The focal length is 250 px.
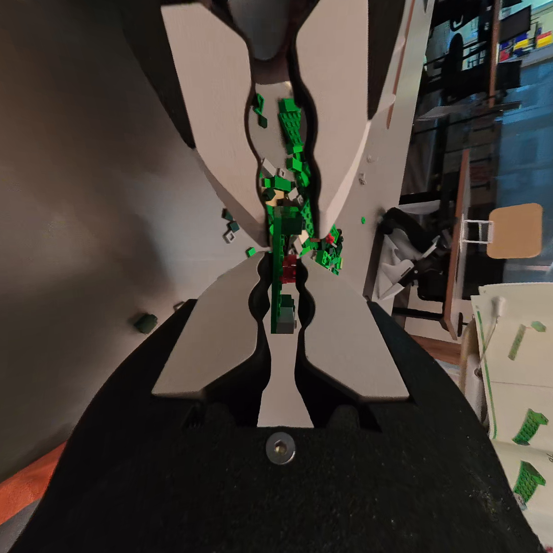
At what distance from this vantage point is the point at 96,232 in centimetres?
13.8

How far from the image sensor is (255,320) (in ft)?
0.277

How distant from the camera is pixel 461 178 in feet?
5.308

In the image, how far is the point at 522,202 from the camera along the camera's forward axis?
130.71 inches

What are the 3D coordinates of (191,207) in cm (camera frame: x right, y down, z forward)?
(-6.1, -4.9, 17.9)

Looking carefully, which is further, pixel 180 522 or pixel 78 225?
pixel 78 225

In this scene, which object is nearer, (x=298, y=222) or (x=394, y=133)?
(x=298, y=222)

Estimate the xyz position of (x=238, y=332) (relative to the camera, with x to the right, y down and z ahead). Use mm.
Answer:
(-12, 18, 81)

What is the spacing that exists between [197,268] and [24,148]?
0.103m

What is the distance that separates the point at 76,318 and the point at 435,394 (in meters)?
0.163

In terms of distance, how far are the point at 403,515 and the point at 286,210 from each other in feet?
0.352

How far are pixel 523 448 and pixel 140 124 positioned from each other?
18.78 inches

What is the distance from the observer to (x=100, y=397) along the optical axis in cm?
6.3

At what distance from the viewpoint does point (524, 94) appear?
379.4 centimetres

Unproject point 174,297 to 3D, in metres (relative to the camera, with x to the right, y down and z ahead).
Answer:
(-0.071, 0.015, 0.173)

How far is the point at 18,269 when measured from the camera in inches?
4.61

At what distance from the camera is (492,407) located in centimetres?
27.1

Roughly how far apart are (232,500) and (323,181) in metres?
0.109

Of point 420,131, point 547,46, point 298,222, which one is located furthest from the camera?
point 547,46

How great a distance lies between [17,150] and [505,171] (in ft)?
17.035

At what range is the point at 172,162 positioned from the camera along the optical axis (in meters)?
0.166

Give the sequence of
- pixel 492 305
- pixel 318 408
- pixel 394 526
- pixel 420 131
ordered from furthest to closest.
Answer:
pixel 420 131 → pixel 492 305 → pixel 318 408 → pixel 394 526
